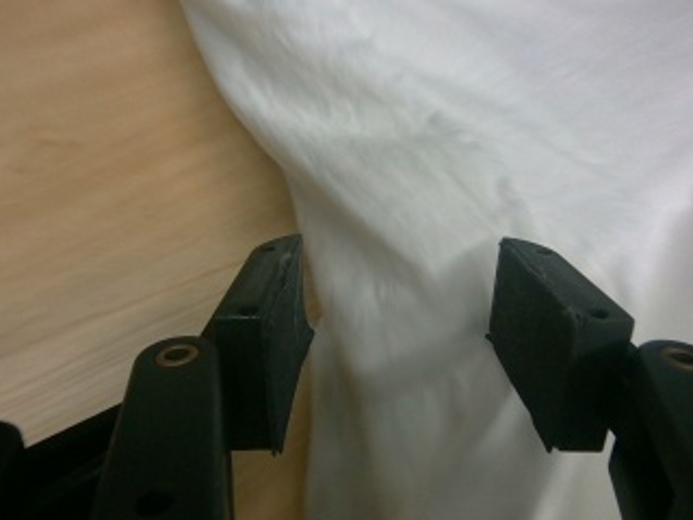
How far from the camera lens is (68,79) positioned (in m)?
0.175

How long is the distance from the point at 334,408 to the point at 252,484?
32mm

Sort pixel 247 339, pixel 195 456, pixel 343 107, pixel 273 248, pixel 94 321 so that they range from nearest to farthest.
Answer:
pixel 195 456, pixel 247 339, pixel 273 248, pixel 94 321, pixel 343 107

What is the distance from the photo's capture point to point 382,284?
14.6cm

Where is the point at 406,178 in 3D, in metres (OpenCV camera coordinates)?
(0.021, -0.029, 0.166)

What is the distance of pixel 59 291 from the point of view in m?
0.143

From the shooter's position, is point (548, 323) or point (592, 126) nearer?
point (548, 323)

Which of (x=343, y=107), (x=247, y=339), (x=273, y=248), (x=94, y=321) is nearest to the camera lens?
(x=247, y=339)

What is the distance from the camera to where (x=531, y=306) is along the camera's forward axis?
0.090 metres

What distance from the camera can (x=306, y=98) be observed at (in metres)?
0.173

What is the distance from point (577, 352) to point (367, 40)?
0.497ft

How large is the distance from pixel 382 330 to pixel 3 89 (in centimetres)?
15.9

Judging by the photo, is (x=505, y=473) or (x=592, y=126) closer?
(x=505, y=473)

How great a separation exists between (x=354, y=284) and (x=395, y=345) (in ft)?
0.077

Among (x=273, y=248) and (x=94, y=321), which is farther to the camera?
(x=94, y=321)

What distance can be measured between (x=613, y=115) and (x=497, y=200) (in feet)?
0.254

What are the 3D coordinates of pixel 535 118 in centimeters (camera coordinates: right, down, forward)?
(7.7, -5.8, 18.9)

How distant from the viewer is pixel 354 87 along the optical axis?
0.175 meters

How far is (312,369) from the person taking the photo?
0.130m

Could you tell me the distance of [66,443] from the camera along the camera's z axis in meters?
0.067

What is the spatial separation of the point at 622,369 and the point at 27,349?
149mm

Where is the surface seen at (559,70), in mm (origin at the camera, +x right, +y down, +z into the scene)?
(93, -83, 202)

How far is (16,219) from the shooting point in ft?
0.494
